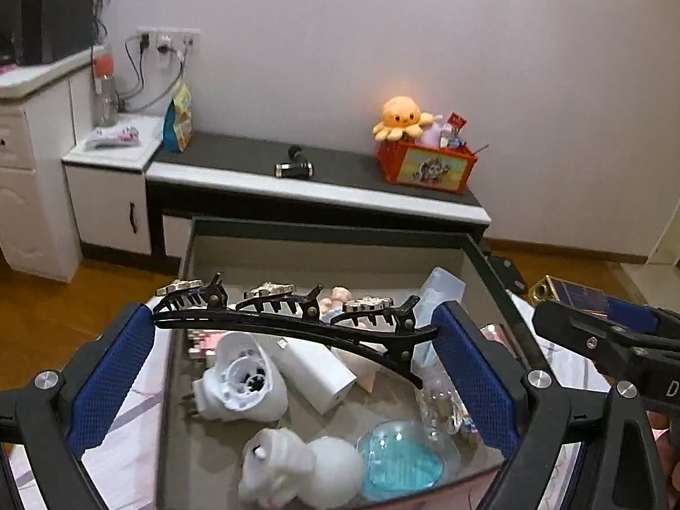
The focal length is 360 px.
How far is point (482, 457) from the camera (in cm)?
19.0
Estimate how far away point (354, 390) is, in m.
0.240
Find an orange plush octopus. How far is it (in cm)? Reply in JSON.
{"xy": [401, 117], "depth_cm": 114.3}
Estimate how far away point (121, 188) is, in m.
1.040
